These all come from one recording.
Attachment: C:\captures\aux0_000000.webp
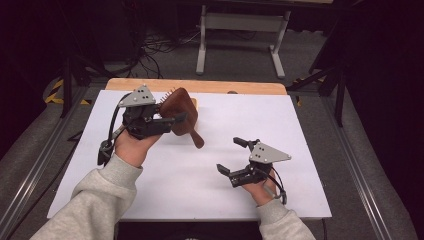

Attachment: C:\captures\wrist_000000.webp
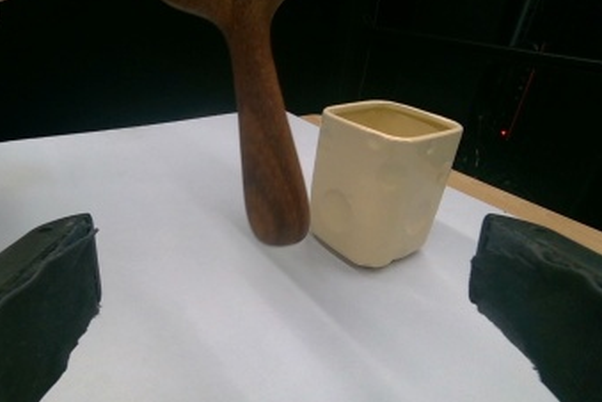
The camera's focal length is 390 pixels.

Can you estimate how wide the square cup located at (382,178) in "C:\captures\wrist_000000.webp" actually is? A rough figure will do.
I'd estimate 10 centimeters.
